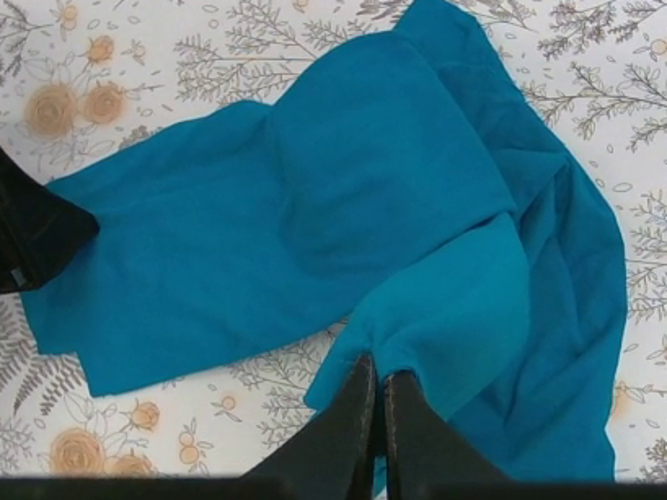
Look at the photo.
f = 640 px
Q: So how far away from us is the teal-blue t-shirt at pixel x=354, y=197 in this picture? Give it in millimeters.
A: 331 millimeters.
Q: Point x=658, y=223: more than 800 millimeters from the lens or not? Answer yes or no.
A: No.
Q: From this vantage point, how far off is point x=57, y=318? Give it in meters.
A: 0.437 meters.
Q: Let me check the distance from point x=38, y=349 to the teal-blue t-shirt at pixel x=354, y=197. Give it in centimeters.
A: 25.3 centimeters.
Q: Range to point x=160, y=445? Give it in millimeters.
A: 412 millimeters.
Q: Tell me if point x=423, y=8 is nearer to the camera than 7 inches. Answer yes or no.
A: No.
